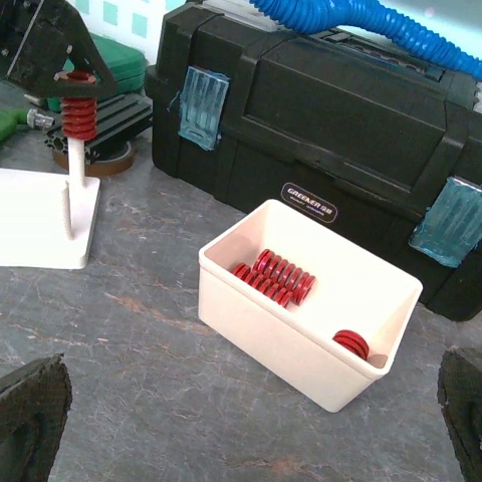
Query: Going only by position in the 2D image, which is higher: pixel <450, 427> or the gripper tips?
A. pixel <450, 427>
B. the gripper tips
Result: B
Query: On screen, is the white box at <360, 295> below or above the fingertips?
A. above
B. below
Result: A
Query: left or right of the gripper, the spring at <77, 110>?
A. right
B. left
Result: B
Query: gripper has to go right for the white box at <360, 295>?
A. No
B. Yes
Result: B
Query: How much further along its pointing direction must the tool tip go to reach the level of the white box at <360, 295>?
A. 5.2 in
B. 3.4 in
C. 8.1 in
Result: C
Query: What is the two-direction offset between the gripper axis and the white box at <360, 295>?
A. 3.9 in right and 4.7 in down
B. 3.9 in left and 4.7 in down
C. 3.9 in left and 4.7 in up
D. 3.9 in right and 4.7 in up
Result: A
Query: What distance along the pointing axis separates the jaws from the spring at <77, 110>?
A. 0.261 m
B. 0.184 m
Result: A
